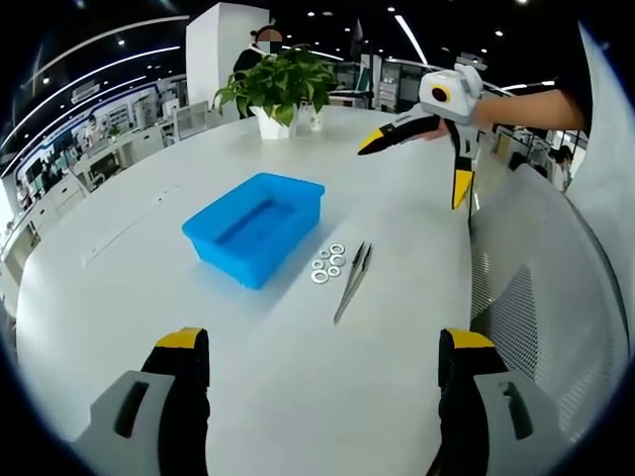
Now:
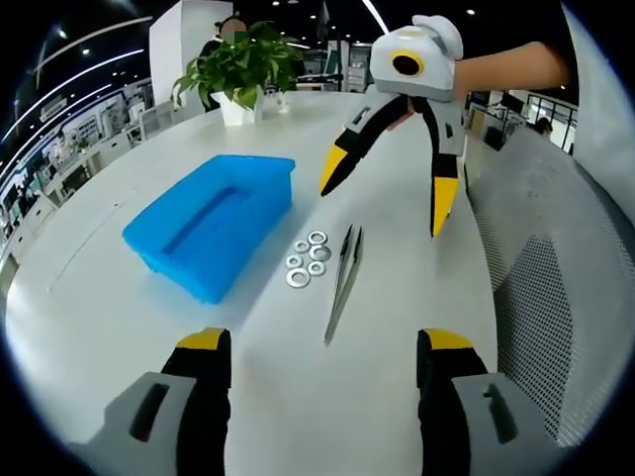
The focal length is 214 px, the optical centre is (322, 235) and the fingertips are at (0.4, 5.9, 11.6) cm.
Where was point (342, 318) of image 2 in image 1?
[347, 310]
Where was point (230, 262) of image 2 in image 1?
[270, 259]
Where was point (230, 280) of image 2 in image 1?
[269, 273]
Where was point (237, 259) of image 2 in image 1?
[275, 257]
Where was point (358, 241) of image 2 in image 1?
[367, 254]
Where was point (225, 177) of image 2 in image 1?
[267, 192]
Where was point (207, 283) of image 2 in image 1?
[253, 272]
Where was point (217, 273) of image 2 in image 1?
[261, 266]
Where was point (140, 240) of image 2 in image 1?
[197, 232]
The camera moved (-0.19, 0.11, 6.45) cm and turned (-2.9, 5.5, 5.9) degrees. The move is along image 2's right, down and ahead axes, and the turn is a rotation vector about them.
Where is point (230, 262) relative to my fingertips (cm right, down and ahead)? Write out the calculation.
Same point in image 1: (270, 259)
Lens distortion: too large to triangulate
Depth ~ 15.6 cm
Right of the camera ~ -7.3 cm
Down from the camera ~ 2.1 cm
From the fingertips = (right, down, depth) - fingertips = (-7.3, 2.1, 15.6) - (0.4, 5.9, 11.6) = (-7.7, -3.8, 4.0) cm
Between the fingers? no
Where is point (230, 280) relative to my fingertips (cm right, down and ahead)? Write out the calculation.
Same point in image 1: (269, 273)
Lens distortion: too large to triangulate
Depth ~ 16.2 cm
Right of the camera ~ -7.6 cm
Down from the camera ~ 3.7 cm
From the fingertips = (right, down, depth) - fingertips = (-7.6, 3.7, 16.2) - (0.4, 5.9, 11.6) = (-8.0, -2.2, 4.6) cm
Between the fingers? no
